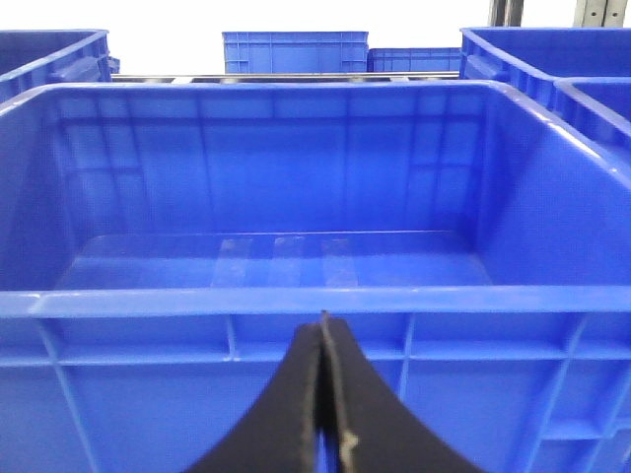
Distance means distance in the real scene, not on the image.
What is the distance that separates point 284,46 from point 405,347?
3.492 ft

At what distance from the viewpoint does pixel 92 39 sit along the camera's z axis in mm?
636

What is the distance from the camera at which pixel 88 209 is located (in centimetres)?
47.8

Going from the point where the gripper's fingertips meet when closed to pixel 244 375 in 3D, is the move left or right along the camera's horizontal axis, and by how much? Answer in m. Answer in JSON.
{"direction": "left", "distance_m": 0.030}

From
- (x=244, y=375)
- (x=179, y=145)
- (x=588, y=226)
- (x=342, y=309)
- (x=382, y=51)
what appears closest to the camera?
(x=342, y=309)

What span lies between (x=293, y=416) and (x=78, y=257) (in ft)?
1.48

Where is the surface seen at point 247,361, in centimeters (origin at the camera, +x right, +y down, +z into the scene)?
(-2.6, 4.9, 17.8)

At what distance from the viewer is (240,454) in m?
0.07

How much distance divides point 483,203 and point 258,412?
0.40 m

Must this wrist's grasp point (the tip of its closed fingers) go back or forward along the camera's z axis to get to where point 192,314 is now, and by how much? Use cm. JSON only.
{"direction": "forward", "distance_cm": 4.6}

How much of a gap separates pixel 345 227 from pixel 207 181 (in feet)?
0.47

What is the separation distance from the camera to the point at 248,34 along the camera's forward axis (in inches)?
44.04

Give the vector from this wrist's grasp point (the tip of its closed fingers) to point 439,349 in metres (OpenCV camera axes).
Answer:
(0.043, 0.013, 0.060)

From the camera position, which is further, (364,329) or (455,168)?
(455,168)

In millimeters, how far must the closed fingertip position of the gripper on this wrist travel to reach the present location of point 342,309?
46

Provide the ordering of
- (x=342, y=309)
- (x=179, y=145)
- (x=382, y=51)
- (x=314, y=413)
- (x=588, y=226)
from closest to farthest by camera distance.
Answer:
(x=314, y=413), (x=342, y=309), (x=588, y=226), (x=179, y=145), (x=382, y=51)

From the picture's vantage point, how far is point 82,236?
1.561 ft

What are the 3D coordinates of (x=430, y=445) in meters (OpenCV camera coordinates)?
(0.015, 0.030, 0.067)

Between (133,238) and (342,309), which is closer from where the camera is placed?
(342,309)

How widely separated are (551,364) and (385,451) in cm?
14.2

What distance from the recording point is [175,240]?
0.49 metres

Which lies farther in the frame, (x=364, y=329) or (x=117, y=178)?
(x=117, y=178)

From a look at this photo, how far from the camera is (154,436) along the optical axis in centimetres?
20.6

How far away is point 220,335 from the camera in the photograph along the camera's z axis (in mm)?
175

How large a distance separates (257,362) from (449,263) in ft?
1.01

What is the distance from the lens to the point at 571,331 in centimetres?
17.3

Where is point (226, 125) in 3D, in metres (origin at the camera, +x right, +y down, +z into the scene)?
(-0.085, -0.092, 0.441)
